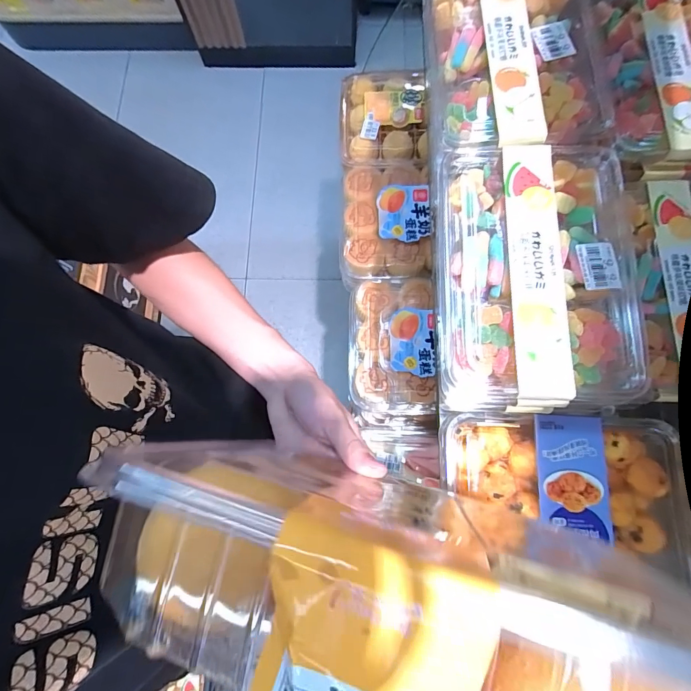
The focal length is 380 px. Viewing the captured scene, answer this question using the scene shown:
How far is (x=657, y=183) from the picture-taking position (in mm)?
382

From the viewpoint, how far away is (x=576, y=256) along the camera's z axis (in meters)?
0.305

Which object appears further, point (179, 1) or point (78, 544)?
point (179, 1)

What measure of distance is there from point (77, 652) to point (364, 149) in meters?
0.740

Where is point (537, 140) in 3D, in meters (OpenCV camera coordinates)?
(0.166, -0.178, 0.325)

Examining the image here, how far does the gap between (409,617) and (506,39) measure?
454 mm

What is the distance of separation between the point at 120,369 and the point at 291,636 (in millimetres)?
170

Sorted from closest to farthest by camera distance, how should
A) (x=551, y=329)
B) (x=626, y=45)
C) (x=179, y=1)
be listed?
(x=551, y=329) < (x=626, y=45) < (x=179, y=1)

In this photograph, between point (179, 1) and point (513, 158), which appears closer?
point (513, 158)

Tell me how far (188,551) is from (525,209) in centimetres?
33.2

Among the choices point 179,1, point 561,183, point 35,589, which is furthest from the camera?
point 179,1

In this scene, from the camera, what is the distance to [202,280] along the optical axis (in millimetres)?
333

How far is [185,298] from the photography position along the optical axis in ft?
1.100

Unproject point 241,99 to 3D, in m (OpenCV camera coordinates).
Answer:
(-0.447, -1.053, 1.610)

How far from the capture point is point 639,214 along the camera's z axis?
38.4 cm

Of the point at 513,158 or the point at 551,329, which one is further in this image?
the point at 513,158

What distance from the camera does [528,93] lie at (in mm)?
333

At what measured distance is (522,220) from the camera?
310mm

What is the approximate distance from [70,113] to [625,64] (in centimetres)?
49.3

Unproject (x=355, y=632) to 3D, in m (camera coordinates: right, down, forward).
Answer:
(0.003, 0.072, 0.095)

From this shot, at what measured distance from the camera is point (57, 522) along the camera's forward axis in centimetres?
18.5

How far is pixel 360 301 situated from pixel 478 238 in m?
0.314

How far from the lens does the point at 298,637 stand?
9.9cm
